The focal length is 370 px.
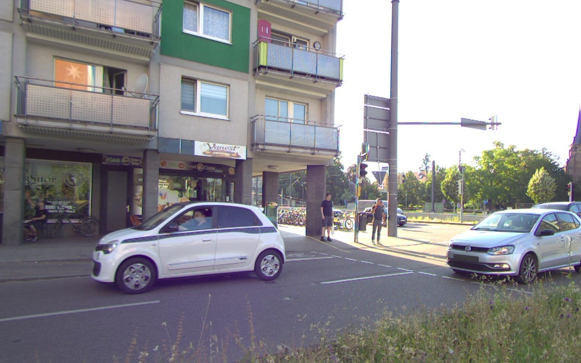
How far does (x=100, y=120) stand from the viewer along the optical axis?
11.5 meters

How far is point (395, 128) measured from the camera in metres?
19.7

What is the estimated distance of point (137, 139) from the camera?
12.8 metres

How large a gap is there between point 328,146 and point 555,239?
905 cm

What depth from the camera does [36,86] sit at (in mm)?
10921

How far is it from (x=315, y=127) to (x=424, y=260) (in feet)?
23.7

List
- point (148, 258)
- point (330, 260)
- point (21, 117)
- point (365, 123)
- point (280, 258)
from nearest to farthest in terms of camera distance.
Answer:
point (148, 258) → point (280, 258) → point (330, 260) → point (21, 117) → point (365, 123)

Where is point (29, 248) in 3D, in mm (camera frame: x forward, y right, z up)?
(10250, -7086, -1741)

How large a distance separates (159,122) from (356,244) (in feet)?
27.1

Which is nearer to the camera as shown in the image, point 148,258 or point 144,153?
point 148,258

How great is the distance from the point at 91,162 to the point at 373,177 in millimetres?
12491

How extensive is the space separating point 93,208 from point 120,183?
53.1 inches

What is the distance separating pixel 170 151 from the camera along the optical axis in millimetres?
14562

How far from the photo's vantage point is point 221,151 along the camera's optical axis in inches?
559

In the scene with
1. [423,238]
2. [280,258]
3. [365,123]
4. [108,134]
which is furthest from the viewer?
[365,123]

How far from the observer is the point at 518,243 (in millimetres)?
7338

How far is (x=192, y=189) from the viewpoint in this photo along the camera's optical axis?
1084 inches

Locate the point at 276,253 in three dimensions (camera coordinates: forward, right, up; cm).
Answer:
(762, -29, -141)

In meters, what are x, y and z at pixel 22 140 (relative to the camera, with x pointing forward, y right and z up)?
(12.64, -8.83, 1.27)

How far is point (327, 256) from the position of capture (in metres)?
10.5

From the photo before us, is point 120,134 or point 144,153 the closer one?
point 120,134

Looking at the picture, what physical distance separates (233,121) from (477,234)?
966 centimetres

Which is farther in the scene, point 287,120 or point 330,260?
point 287,120
